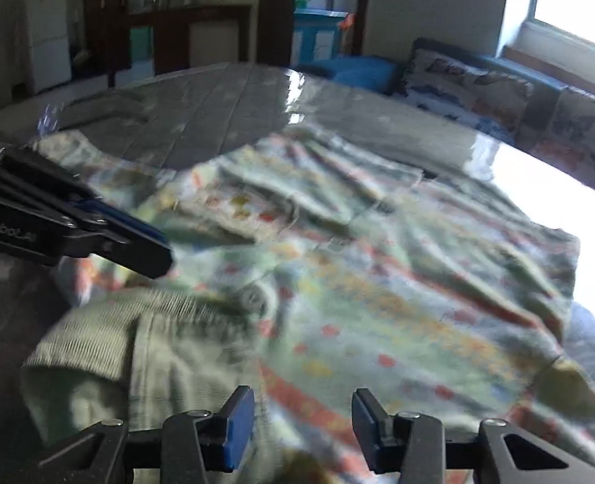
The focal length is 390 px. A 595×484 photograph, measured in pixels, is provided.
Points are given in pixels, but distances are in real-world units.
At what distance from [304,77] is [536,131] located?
4.424 feet

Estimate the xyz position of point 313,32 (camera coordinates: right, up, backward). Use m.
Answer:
(0.139, 1.899, -3.185)

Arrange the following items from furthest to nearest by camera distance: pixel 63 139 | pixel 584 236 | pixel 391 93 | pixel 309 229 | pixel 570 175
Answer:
1. pixel 391 93
2. pixel 570 175
3. pixel 63 139
4. pixel 584 236
5. pixel 309 229

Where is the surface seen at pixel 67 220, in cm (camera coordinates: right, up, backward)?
(-9.3, 1.2, -14.1)

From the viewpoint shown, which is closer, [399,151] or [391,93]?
[399,151]

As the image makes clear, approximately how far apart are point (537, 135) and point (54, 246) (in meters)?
1.905

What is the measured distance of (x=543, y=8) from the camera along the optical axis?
6.183 feet

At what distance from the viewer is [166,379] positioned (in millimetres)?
161

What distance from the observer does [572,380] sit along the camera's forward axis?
16.9 cm

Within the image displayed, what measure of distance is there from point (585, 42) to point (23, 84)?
512.8cm

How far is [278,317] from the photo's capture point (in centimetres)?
20.7

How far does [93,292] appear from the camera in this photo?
209mm

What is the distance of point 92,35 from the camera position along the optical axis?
378.8 centimetres

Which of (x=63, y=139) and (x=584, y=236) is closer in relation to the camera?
(x=584, y=236)

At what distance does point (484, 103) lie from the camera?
5.194 feet

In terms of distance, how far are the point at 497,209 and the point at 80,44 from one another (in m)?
5.021

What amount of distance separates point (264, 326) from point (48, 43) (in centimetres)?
461.0

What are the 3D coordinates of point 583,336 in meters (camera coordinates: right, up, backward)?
(0.204, -0.059, -0.219)

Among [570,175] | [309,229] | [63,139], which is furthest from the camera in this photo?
[570,175]

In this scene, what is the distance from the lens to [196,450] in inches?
2.86

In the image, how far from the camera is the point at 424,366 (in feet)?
0.625

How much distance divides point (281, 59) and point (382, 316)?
9.623ft

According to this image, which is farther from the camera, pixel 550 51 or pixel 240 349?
pixel 550 51
